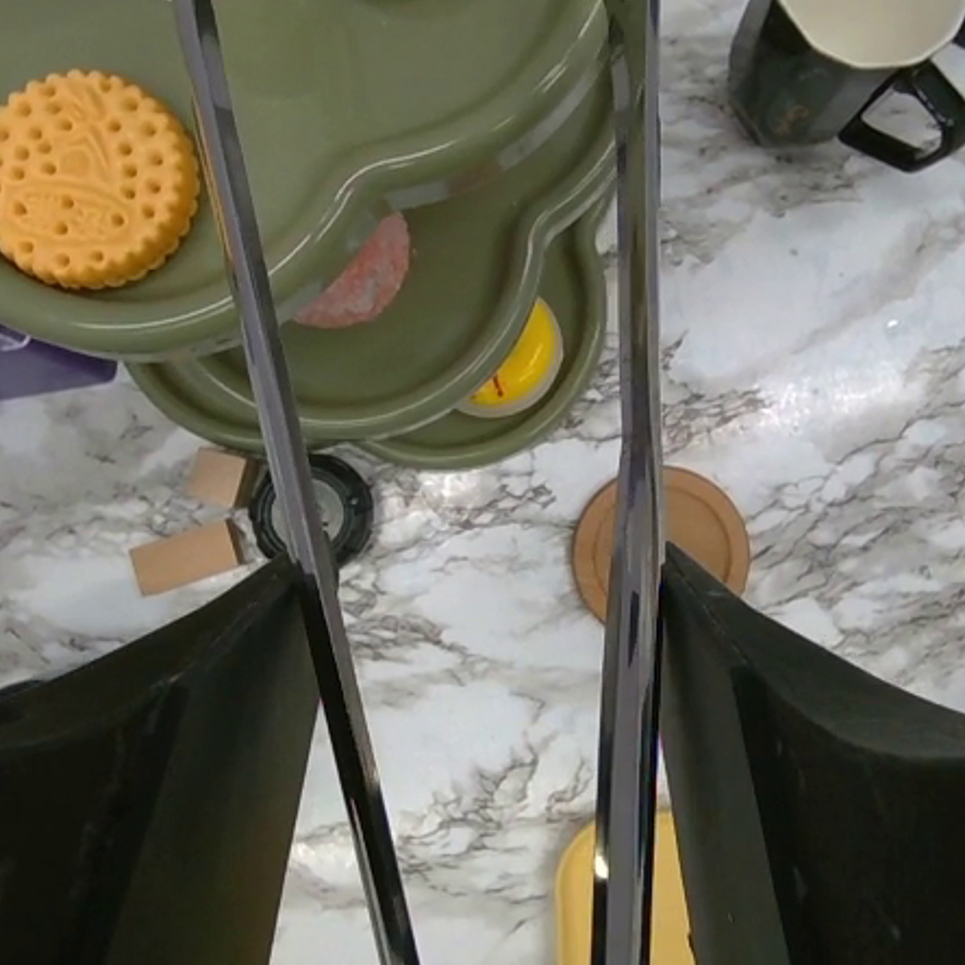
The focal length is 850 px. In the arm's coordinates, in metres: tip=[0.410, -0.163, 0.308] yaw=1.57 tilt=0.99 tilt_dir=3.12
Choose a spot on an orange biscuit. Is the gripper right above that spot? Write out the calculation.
Orange biscuit: at (88, 183)
Going straight down, the gripper lands at: (496, 555)
Error right in the picture: about -0.087 m
Error up in the picture: about 0.081 m
Picture right, in the arm's axes = (cos(yaw), sin(yaw)) = (cos(1.57), sin(1.57)) = (0.001, 1.000)
Picture up, in the arm's axes = (-sin(yaw), cos(yaw)) = (-1.000, 0.001)
Move = error right * picture right + error up * picture up = -0.087 * (0.001, 1.000) + 0.081 * (-1.000, 0.001) = (-0.081, -0.087) m
New position = tip + move = (0.410, -0.163) + (-0.081, -0.087) = (0.329, -0.250) m
Length of the move = sqrt((-0.081)^2 + (-0.087)^2) = 0.119 m
Lined up (within 0.02 m)? 0.119 >= 0.02, so no
